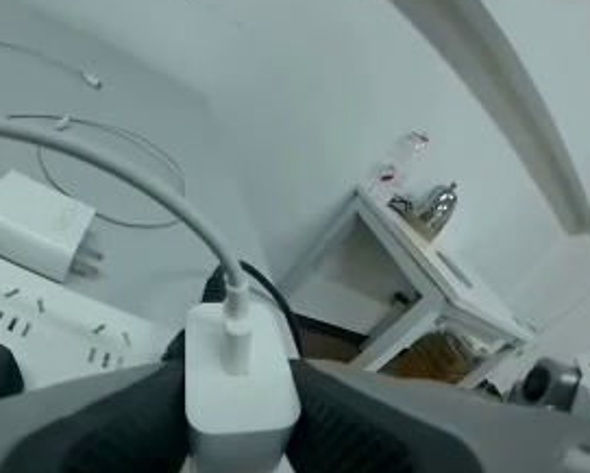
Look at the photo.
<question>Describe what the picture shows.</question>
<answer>A gripper with dark fingers holds a white charger with a cable attached, near a white power strip and another charger on a pale surface, with a small white table holding a clear bottle in the background.</answer>
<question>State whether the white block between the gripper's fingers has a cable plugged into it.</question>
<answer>Yes, a white cable is plugged into it.</answer>
<question>I'd like the distance from the camera to the spot at (281, 225). Measure in metres. Use a full sentence.</question>
<answer>The image puts the spot at (281, 225) at a depth of 1.272 m.</answer>
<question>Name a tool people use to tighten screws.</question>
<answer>A screwdriver</answer>
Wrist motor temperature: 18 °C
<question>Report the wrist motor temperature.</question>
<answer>18 °C</answer>
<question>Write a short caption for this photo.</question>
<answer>Gripper holding a white charger</answer>
